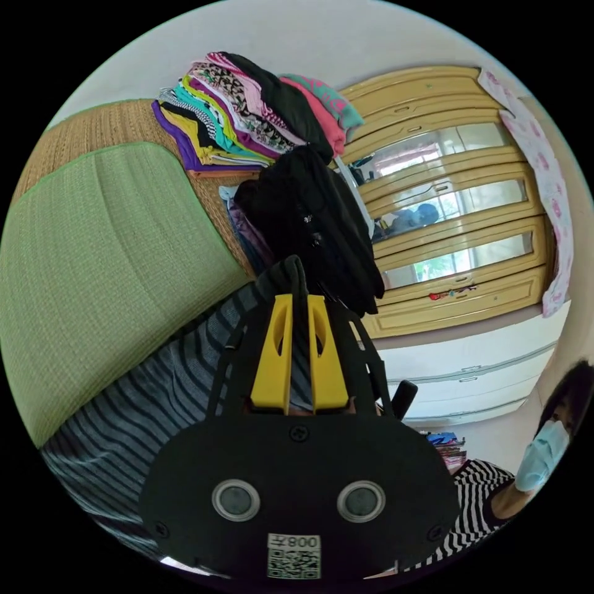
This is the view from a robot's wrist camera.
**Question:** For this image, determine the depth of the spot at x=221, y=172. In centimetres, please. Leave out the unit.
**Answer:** 35.6

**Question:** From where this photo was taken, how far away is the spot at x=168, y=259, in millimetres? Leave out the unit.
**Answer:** 260

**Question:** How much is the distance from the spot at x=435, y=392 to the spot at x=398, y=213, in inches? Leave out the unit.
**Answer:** 70.6

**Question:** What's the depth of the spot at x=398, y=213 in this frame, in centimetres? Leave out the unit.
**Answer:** 83.2

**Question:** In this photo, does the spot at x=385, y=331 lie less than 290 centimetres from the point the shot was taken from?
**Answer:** Yes.

